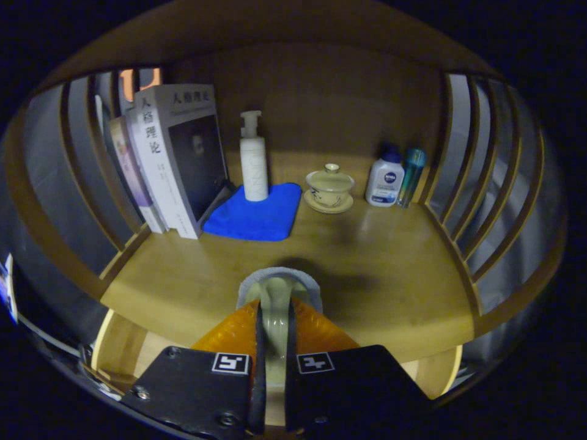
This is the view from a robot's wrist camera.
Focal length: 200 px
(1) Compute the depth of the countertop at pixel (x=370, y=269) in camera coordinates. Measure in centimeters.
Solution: 24.4 cm
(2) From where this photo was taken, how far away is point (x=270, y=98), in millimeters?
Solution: 274 mm
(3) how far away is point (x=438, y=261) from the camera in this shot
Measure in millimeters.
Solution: 246 mm
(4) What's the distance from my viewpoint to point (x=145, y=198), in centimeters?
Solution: 23.8 cm
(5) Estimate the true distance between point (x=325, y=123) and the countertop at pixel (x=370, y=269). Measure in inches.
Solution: 10.9 in
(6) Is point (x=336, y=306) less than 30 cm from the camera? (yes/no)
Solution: yes
